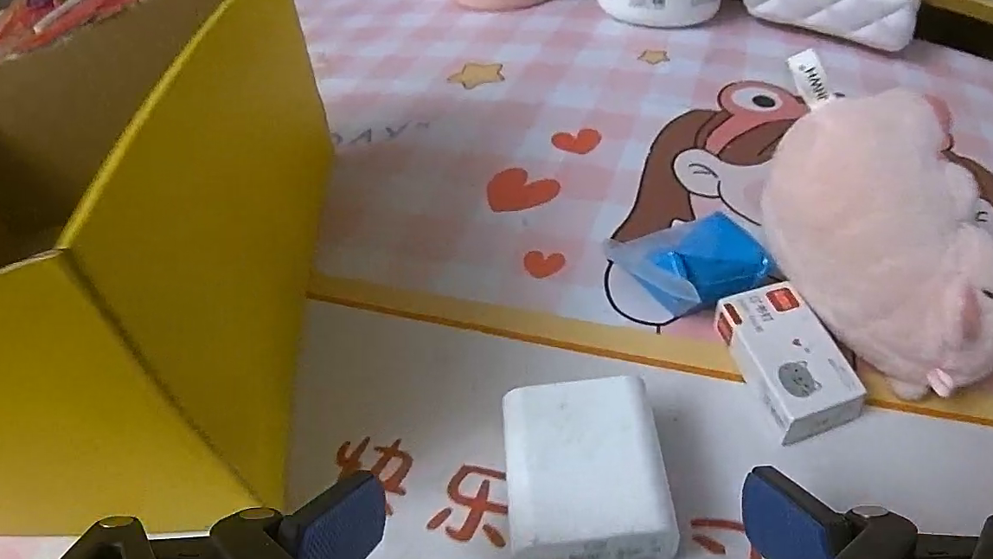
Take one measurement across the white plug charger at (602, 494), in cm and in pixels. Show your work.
Physical size ≈ 4.3 cm
Endpoints: (507, 506), (669, 487)
Size in the image = sqrt((669 - 507)^2 + (506 - 487)^2) = 163 px
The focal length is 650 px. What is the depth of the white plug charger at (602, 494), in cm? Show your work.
Distance = focal length * physical size / size in the image = 650 * 4.3 / 163 = 17.1 cm
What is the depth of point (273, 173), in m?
0.221
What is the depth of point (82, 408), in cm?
12.6
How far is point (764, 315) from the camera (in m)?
0.215
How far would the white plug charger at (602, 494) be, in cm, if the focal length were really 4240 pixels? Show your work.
Distance = focal length * physical size / size in the image = 4240 * 4.3 / 163 = 111.9 cm
